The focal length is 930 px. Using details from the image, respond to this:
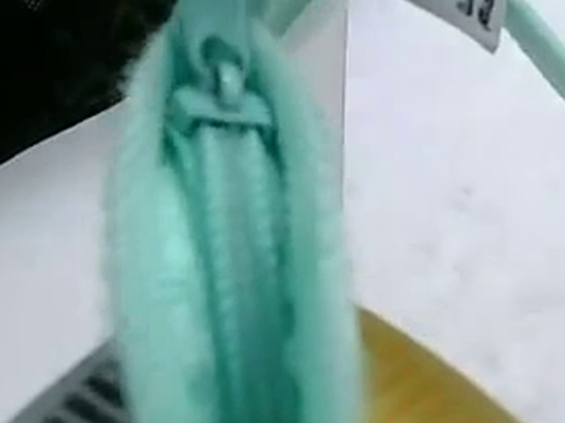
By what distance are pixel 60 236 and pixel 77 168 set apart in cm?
5.0

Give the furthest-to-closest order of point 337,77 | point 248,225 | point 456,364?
point 337,77
point 456,364
point 248,225

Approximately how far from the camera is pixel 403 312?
1.153 feet

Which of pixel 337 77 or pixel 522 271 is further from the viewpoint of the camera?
pixel 337 77

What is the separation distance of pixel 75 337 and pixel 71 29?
319mm

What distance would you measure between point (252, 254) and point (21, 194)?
1.271 ft

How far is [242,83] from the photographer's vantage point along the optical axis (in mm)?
120

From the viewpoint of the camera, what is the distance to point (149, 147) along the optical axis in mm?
116

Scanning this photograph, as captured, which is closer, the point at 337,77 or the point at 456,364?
the point at 456,364

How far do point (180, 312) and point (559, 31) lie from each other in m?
0.395

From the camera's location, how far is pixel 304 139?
11.7 centimetres

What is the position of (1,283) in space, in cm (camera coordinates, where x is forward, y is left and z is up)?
(43.2, 12.7, -3.2)

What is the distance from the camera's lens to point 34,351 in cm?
39.4

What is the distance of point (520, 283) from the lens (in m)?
0.345

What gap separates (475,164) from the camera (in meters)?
0.397

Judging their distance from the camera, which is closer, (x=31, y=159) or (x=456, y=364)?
(x=456, y=364)

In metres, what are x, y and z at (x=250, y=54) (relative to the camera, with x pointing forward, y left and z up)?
(0.122, 0.004, 0.021)

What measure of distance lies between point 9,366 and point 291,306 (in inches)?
12.14

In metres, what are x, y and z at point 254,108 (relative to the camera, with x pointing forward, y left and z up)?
(0.119, 0.004, 0.013)

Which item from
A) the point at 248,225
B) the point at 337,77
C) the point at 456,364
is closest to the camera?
the point at 248,225

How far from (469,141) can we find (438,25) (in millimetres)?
98

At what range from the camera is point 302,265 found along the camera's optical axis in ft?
0.362

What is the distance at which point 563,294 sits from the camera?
1.101 feet
